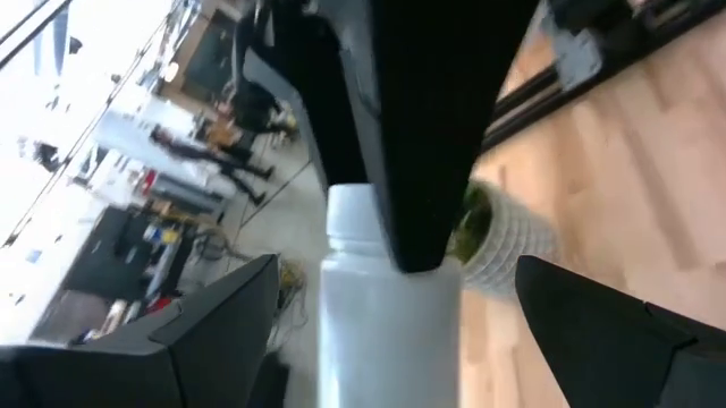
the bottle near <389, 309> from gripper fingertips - 22 millimetres
